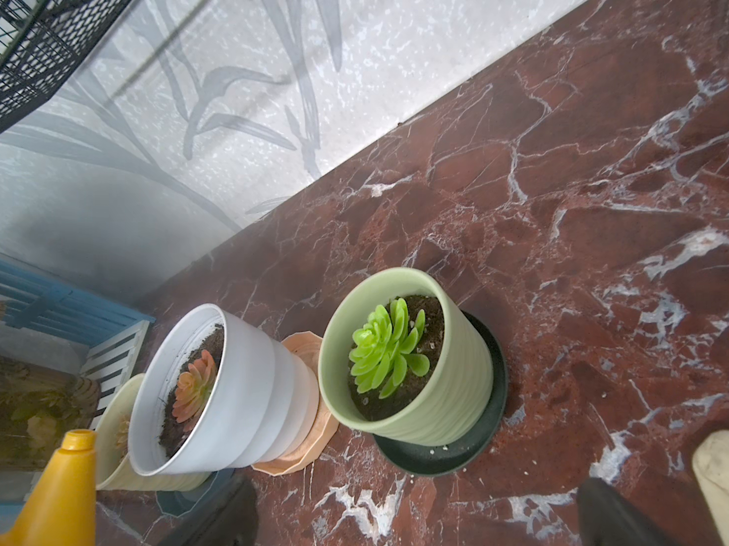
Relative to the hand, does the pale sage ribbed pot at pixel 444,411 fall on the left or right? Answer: right
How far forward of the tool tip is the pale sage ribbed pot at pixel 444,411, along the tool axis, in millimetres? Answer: 93 millimetres
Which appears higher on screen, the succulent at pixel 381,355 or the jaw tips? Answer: the succulent at pixel 381,355
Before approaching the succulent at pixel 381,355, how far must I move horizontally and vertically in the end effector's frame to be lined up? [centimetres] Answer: left 2.3 centimetres; down 4.2 centimetres
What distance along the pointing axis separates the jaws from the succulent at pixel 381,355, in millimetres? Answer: 118 millimetres
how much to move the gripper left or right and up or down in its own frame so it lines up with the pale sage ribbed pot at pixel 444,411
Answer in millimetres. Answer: right 17 millimetres; down 62 millimetres
